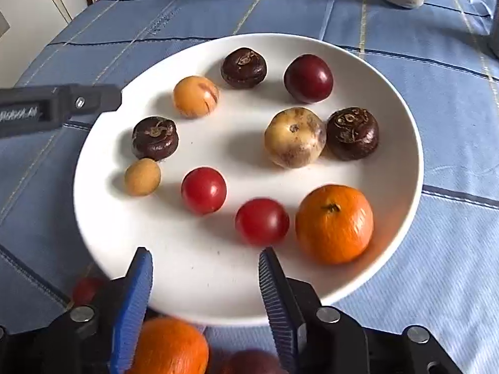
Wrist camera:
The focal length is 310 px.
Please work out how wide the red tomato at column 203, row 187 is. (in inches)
1.2 inches
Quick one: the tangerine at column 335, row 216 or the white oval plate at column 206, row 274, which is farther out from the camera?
the white oval plate
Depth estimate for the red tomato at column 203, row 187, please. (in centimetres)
19.8 centimetres
